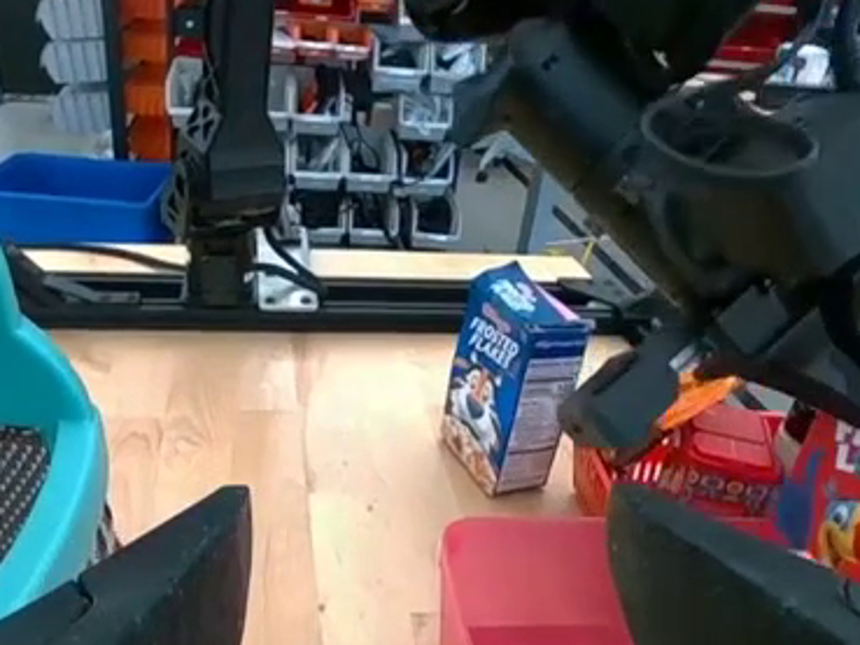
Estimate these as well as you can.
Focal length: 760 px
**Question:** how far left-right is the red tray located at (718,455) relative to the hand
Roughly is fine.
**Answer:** Right: 0.18 m.

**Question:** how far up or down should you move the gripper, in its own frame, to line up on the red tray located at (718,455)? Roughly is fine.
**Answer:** Down: 0.12 m.

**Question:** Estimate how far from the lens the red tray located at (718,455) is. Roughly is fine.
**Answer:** About 0.39 m.

